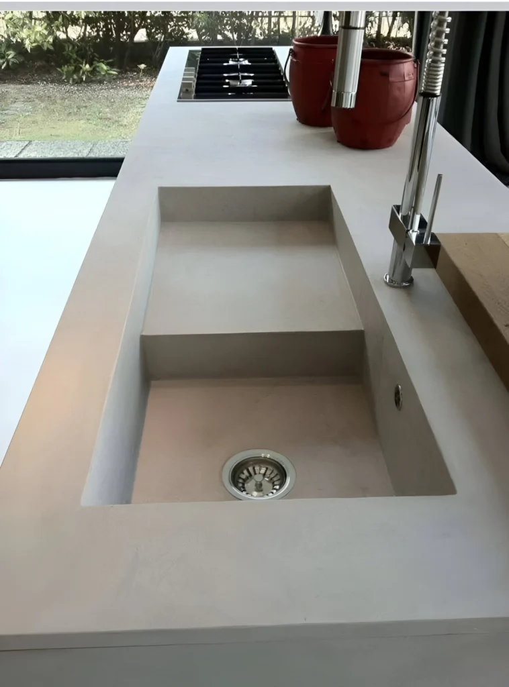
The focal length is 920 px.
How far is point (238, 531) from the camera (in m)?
1.118
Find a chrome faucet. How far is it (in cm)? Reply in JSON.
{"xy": [411, 207], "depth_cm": 143.3}
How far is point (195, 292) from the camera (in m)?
1.689
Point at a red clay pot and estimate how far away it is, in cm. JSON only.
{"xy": [379, 100], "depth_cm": 197.4}
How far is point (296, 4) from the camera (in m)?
0.985
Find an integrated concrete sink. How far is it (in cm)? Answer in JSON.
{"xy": [262, 359], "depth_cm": 159.6}
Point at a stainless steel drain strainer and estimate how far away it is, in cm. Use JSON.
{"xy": [258, 475], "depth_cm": 144.6}
